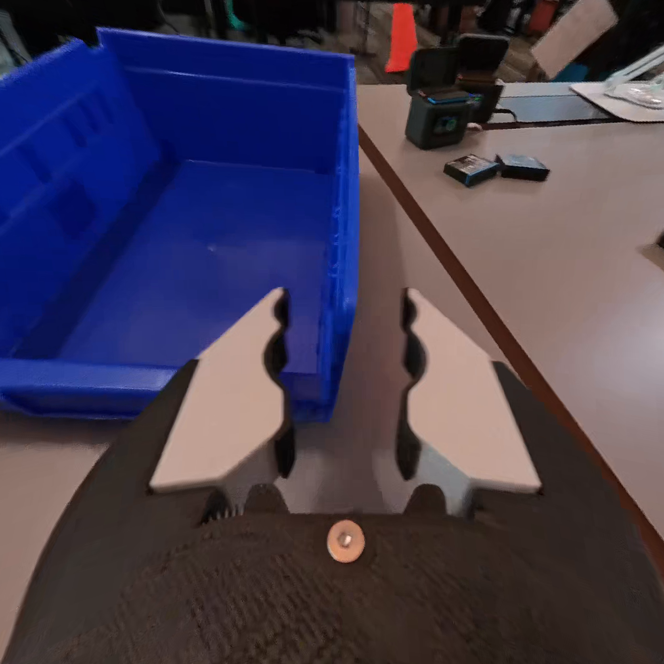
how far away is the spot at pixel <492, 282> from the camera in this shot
Close to 0.270m.

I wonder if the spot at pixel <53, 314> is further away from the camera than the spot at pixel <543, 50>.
No

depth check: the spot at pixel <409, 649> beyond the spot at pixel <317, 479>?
No

